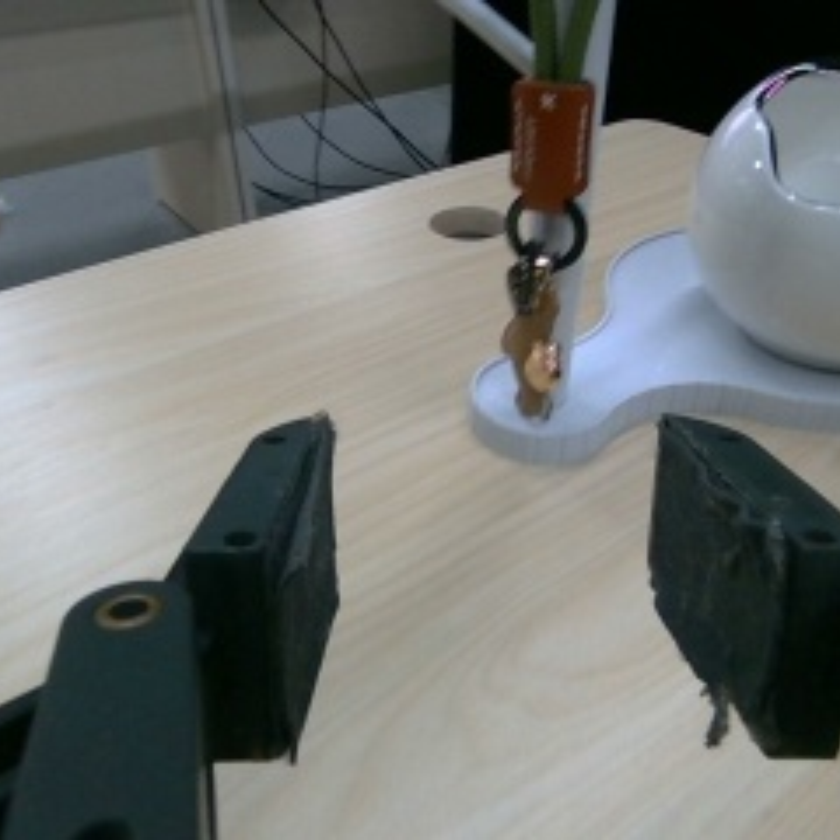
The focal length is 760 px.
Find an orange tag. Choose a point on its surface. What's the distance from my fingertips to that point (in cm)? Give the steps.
Where the fingertips would meet: at (498, 470), depth: about 11.4 cm
Orange tag: at (551, 103), depth: about 22.4 cm
Forward = object depth - fingertip depth = 22.4 - 11.4 = 11.0 cm
Right of the fingertips: about 2.5 cm
Down from the fingertips: about -10.1 cm
Total distance = sqrt(forward^2 + right^2 + down^2) = sqrt(11.0^2 + 2.5^2 + (-10.1)^2) = 15.1 cm
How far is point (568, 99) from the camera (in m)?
0.22
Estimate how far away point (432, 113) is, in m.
1.88
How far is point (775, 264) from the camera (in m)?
0.28
